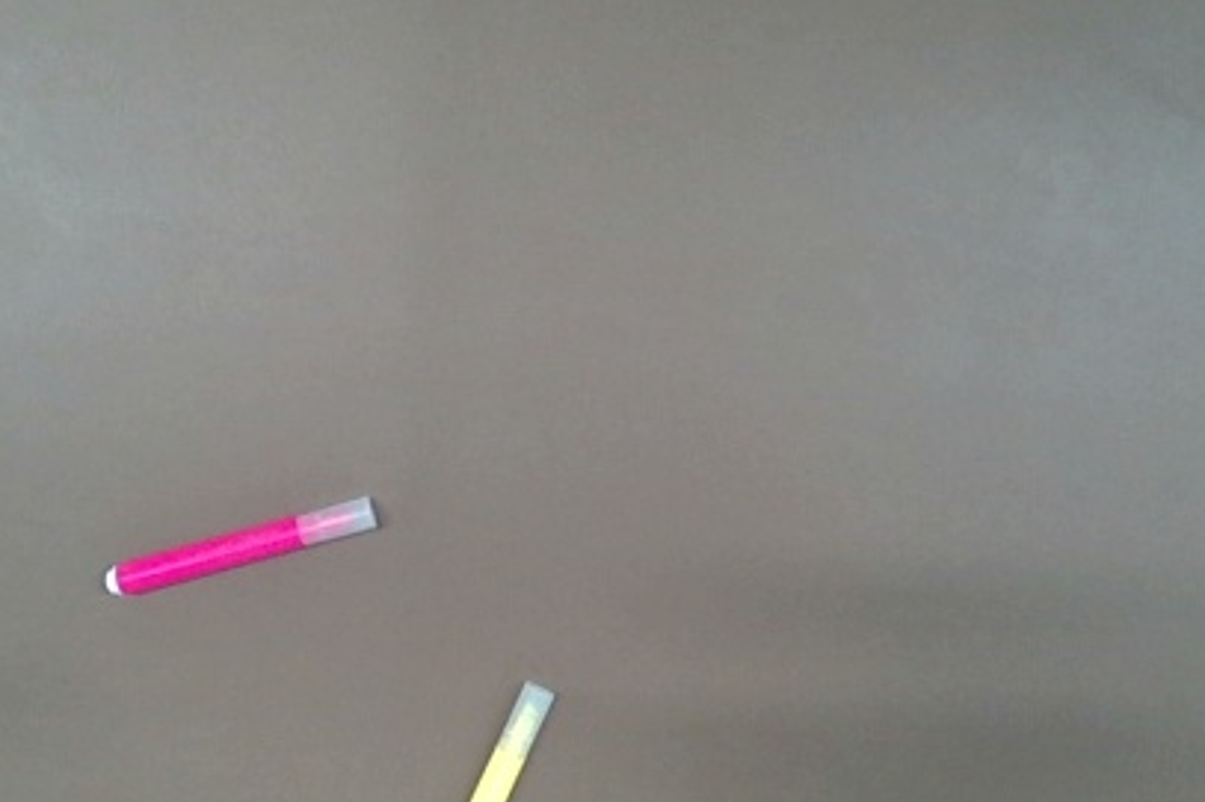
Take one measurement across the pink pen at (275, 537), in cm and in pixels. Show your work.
Actual span ~ 13.6 cm
Endpoints: (106, 585), (374, 510)
Apparent span = sqrt((374 - 106)**2 + (585 - 510)**2) = 278 px
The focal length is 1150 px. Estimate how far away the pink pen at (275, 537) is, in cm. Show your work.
Depth = focal length * actual span / apparent span = 1150 * 13.6 / 278 = 56.3 cm
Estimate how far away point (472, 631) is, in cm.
55.7
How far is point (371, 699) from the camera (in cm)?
56.2
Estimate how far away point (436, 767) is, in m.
0.566
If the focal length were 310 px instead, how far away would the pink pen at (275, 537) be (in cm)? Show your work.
Depth = focal length * actual span / apparent span = 310 * 13.6 / 278 = 15.2 cm
